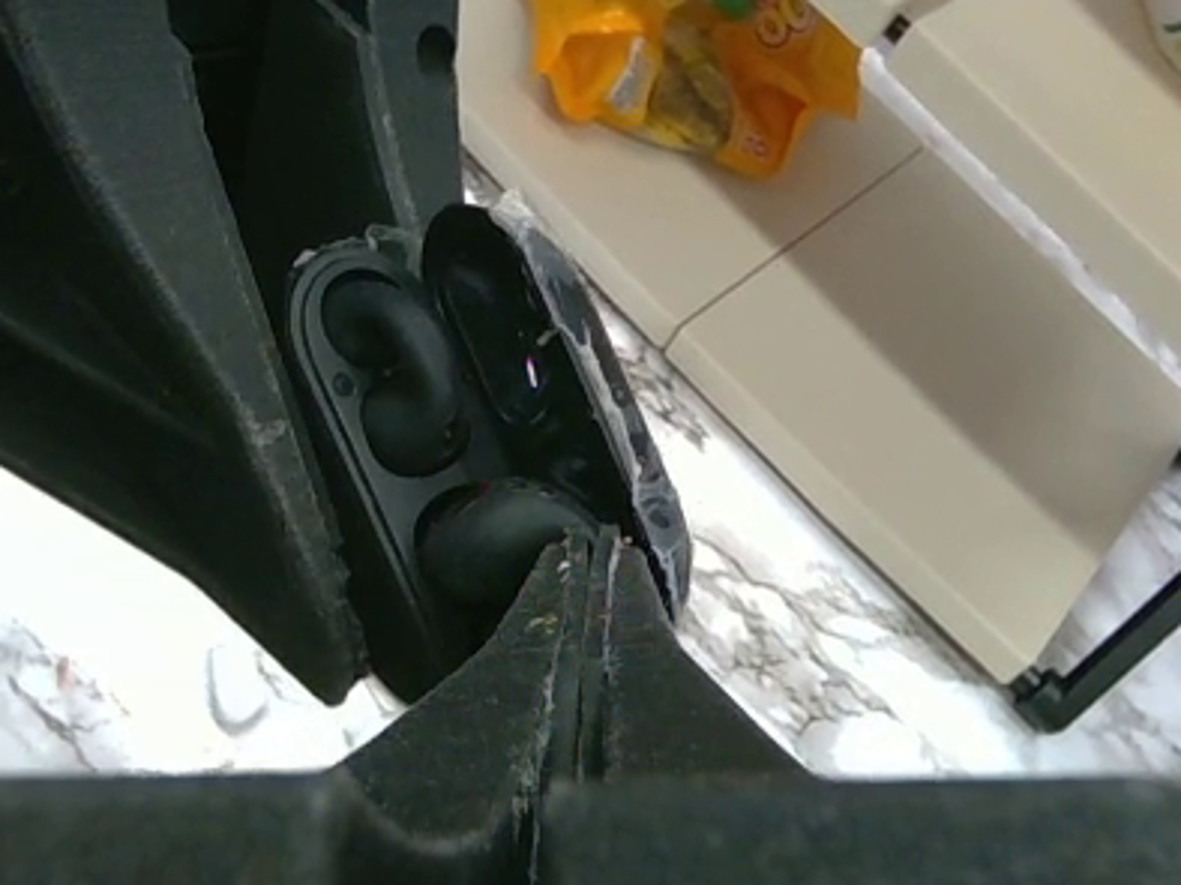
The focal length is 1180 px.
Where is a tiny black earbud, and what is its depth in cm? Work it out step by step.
Position in the image: (385, 331)
Edge pixels: (366, 276), (437, 470)
Size in pixels = √((437 - 366)² + (470 - 276)²) = 207 px
Actual size ≈ 2.7 cm
Depth = focal length · actual size / size in pixels = 1180 · 2.7 / 207 = 15.4 cm
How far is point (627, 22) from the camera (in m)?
0.559
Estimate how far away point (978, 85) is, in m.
0.408
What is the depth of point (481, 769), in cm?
8.0
